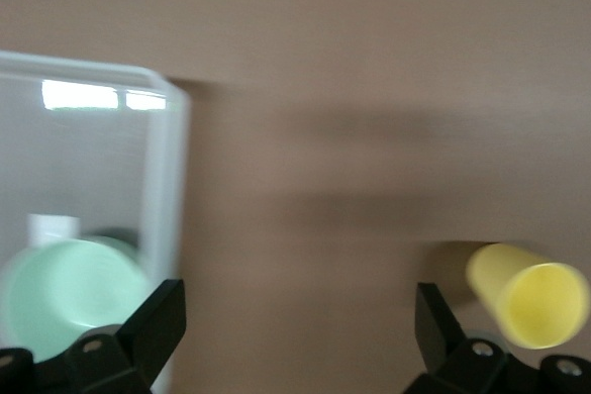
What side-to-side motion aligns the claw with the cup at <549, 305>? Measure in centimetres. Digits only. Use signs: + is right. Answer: 21.7
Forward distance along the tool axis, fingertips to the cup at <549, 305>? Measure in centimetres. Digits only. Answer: 19.0
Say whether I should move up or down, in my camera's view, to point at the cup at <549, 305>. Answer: down
